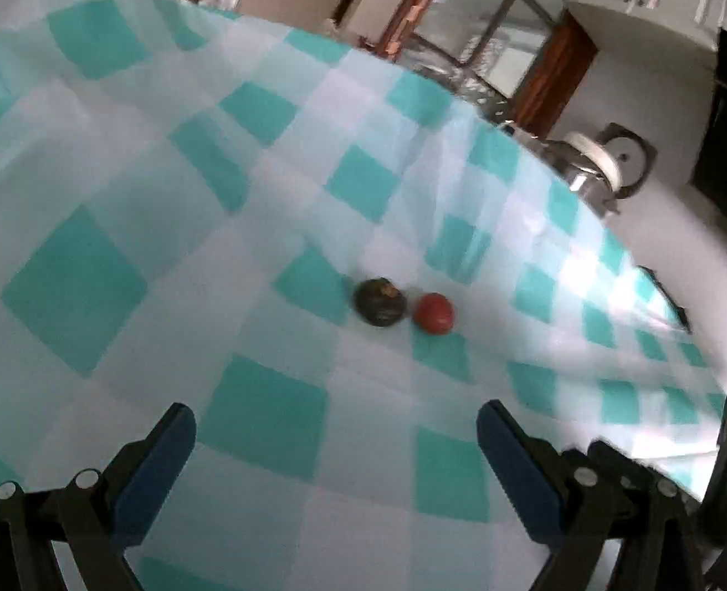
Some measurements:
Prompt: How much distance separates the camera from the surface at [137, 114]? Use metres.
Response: 0.114 metres

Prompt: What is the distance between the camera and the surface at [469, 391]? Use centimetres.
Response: 23.3 centimetres

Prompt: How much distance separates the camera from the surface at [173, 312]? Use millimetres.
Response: 148 millimetres

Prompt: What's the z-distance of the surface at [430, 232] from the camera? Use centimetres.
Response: 30.1 centimetres

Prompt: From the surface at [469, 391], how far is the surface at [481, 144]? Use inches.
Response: 8.8 inches

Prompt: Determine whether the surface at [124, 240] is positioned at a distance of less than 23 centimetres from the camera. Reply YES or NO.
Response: YES

